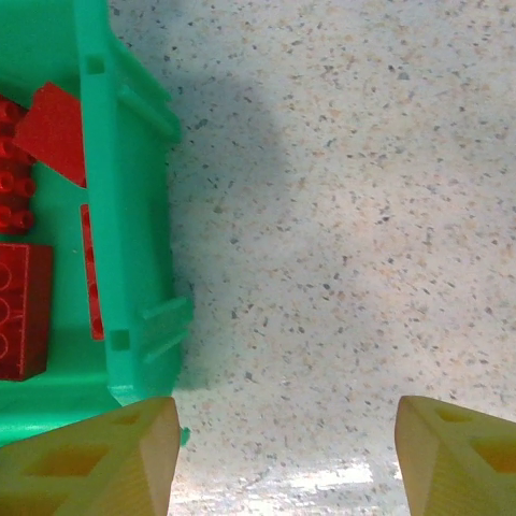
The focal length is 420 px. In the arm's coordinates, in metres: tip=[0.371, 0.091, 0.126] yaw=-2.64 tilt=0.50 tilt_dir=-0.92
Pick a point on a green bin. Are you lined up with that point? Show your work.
Green bin: at (123, 215)
Spot straight below the gripper: (304, 340)
Error right in the picture ≈ -0.055 m
Error up in the picture ≈ 0.052 m
Picture right, in the arm's axes = (cos(yaw), sin(yaw)) = (cos(-2.64), sin(-2.64)) = (-0.877, -0.481)
Picture up, in the arm's axes = (-sin(yaw), cos(yaw)) = (0.481, -0.877)
Move = error right · picture right + error up · picture up = -0.055 · (-0.877, -0.481) + 0.052 · (0.481, -0.877) = (0.073, -0.019) m
Goal = tip + move = (0.371, 0.091) + (0.073, -0.019) = (0.444, 0.072) m
Distance to move = √(0.073² + (-0.019)²) = 0.075 m
Lined up (within 0.02 m)? 0.075 ≥ 0.02, so no
